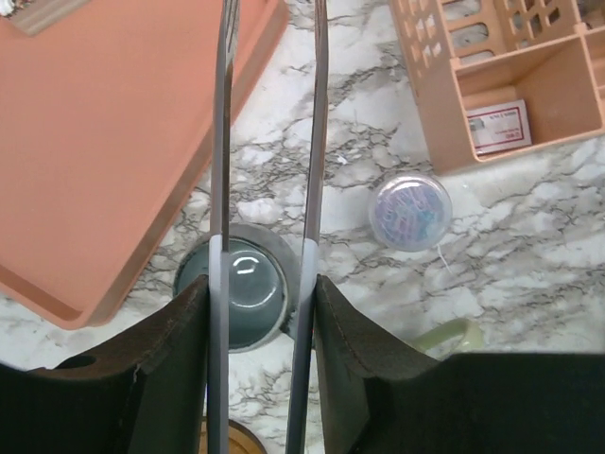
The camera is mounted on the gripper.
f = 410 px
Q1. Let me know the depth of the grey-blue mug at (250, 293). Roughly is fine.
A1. Approximately 11 in.

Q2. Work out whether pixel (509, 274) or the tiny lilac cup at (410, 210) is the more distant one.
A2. Pixel (509, 274).

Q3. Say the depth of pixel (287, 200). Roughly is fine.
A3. Approximately 14 in.

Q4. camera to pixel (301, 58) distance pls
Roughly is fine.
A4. Approximately 14 in.

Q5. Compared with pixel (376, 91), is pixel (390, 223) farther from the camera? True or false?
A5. False.

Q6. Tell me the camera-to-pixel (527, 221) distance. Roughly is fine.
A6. Approximately 14 in.

